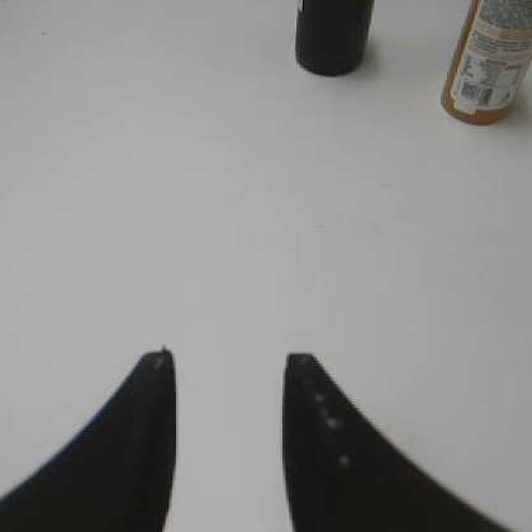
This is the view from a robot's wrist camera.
Question: Before approaching the juice bottle at (506, 37), how far must I move horizontally and vertically to be lined up? Report lengths in m. No need to be exact.
Answer: right 0.19 and up 0.04

Question: For alignment with the dark wine bottle at (340, 13), what lateral step should the arm take? Report lengths in m. No need to be exact.
Answer: right 0.09

Question: In gripper-forward terms, how far away is the juice bottle at (506, 37) from the tips? Report lengths in m. No need to be exact. Just the number.
Answer: 0.34

Question: How much should the hand move up or down, in its own frame, to line up with the dark wine bottle at (340, 13)? Report lengths in m. No need to be exact.
Answer: up 0.06

Question: What is the remaining forward travel for the fingers to reach the dark wine bottle at (340, 13)? Report lengths in m. No need to be exact. Just the number.
Answer: 0.40

